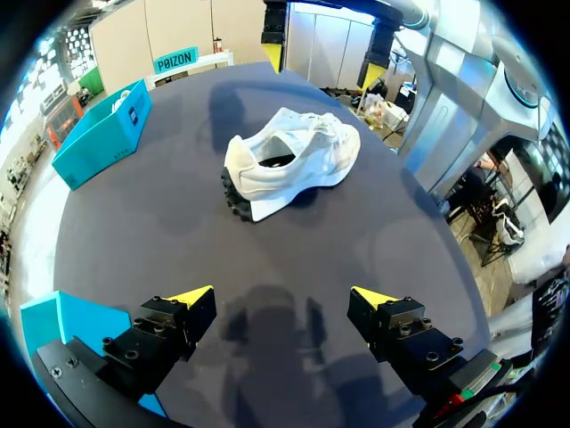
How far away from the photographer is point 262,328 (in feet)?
0.694

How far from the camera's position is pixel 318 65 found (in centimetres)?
177.2

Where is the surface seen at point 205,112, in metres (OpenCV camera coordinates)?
(-0.232, -0.314, 0.462)

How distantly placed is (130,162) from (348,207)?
1.732ft

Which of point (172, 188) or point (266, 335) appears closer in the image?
point (266, 335)

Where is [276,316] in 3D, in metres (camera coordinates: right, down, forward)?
(-0.009, 0.127, 0.221)

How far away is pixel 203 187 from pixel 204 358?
28.0cm

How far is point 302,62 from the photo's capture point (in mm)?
1665

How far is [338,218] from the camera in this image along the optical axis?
0.301 m

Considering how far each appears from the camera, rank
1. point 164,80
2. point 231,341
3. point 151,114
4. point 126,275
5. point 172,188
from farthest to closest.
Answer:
point 164,80 > point 151,114 > point 172,188 > point 126,275 > point 231,341

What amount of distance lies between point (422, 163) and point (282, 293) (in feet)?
2.313

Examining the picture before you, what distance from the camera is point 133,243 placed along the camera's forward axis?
9.94 inches

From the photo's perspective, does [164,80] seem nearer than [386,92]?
Yes

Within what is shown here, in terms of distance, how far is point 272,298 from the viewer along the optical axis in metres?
0.233

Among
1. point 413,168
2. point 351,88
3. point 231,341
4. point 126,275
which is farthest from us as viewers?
point 351,88

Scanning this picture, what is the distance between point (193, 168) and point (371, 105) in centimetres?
227.7

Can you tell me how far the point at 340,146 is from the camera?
11.61 inches

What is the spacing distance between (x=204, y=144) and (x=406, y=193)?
0.464m

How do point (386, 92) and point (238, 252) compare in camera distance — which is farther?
point (386, 92)

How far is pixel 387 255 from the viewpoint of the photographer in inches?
10.65

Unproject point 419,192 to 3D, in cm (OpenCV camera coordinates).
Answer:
(31.4, -6.0, 34.8)

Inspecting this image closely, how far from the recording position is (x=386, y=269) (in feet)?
0.847

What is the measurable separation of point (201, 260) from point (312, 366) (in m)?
0.214
